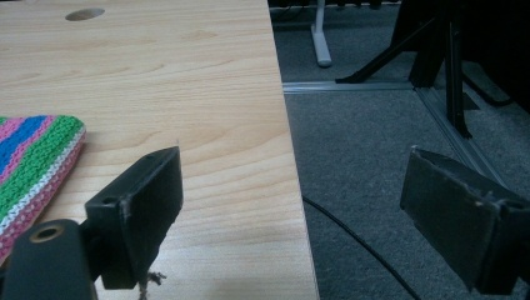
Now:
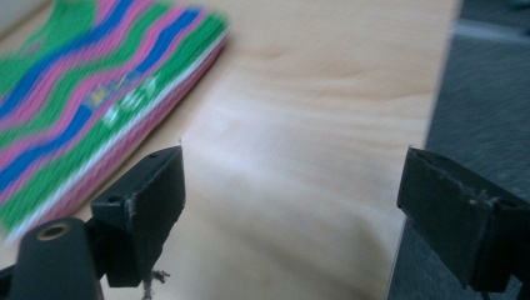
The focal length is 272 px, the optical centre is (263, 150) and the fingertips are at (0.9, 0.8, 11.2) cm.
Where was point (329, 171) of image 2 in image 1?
[229, 226]
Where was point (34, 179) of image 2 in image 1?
out of view
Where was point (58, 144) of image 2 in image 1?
out of view
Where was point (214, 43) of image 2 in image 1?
[71, 143]
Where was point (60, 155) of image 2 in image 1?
out of view
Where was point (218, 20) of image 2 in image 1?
[70, 120]
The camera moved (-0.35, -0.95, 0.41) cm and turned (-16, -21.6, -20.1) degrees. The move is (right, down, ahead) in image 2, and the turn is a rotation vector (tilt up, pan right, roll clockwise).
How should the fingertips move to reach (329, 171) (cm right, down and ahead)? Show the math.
In image 1: (229, 226)
Lens distortion: small
With the camera's turn undone = (229, 226) rotated by (16, 21.6, 20.1) degrees = (320, 151)
Disparity in y = 151 - 171 = -20 px
Pixels from centre = 151 - 150 = 1 px
Depth = (focal length · move down - pixels from centre · move ahead) / disparity = (272 · (-0.95) - 1 · 0.41) / (-20) = (-258.4 - 0.41) / (-20) = -258.81 / (-20) = 12.9 cm
Right of the camera = (x - centre x) · depth / focal length = (329 - 263) · 12.9 / 272 = 3.1 cm
Down from the camera = (y - centre y) · depth / focal length = (171 - 150) · 12.9 / 272 = 1.0 cm
From the fingertips = (right, down, depth) - fingertips = (3.1, 1.0, 12.9) - (0.9, 0.8, 11.2) = (2.2, 0.2, 1.7) cm
If I closed now, would that point be between the fingertips? no
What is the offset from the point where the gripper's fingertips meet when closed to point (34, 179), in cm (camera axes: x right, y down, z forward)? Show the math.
In image 1: out of view, so can't triangulate
Depth ≈ 12.9 cm
Right of the camera = (x - centre x) · depth / focal length = (34 - 263) · 12.9 / 272 = -10.9 cm
Down from the camera = (y - centre y) · depth / focal length = (179 - 150) · 12.9 / 272 = 1.4 cm
From the fingertips = (right, down, depth) - fingertips = (-10.9, 1.4, 12.9) - (0.9, 0.8, 11.2) = (-11.8, 0.6, 1.7) cm
If I closed now, would that point be between the fingertips? no
